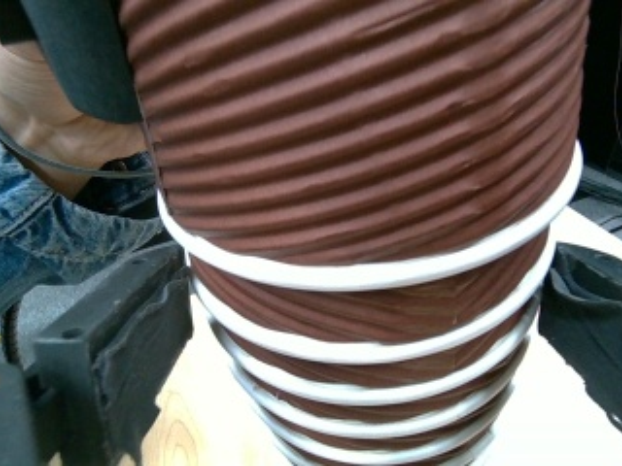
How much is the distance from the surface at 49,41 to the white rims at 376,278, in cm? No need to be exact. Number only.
6
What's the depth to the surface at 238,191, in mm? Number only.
56
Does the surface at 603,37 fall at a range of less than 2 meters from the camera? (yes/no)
yes
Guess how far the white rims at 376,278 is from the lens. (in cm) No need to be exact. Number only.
6
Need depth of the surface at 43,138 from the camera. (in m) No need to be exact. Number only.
0.18
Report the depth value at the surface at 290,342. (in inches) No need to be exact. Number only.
3
